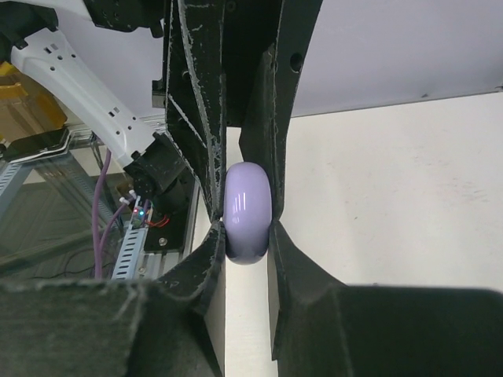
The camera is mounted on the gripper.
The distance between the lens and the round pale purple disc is 13cm.
